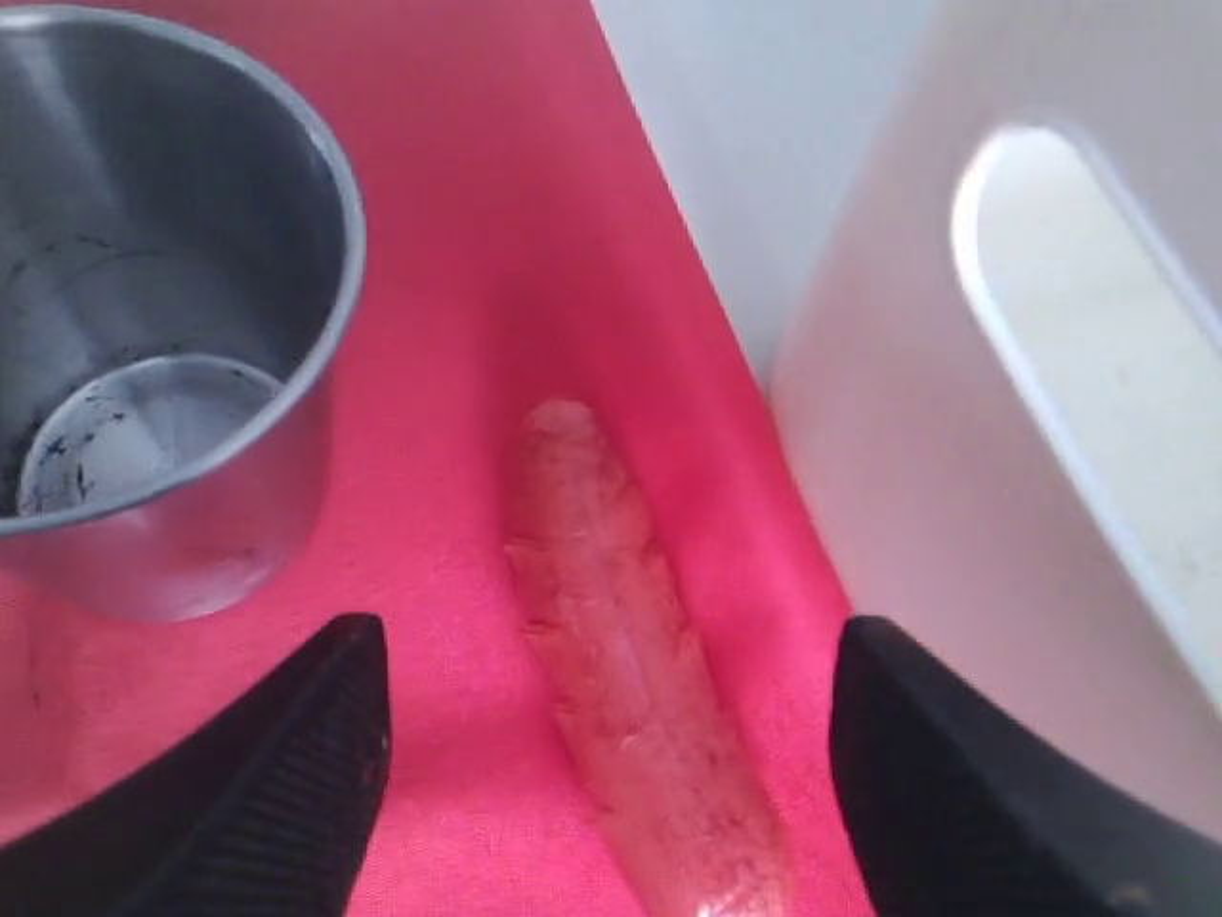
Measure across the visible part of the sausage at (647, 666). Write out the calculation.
True size ≈ 2.9 cm
Edges: (552, 707), (699, 645)
Apparent size = sqrt((699 - 552)^2 + (707 - 645)^2) = 160 px
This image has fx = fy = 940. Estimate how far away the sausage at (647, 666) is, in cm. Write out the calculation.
Distance from the camera = focal length * true size / apparent size = 940 * 2.9 / 160 = 17.0 cm
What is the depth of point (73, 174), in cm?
14.6
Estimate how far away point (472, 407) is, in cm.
19.6
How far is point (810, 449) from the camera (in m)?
0.180
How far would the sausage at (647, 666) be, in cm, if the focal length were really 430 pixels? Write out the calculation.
Distance from the camera = focal length * true size / apparent size = 430 * 2.9 / 160 = 7.8 cm
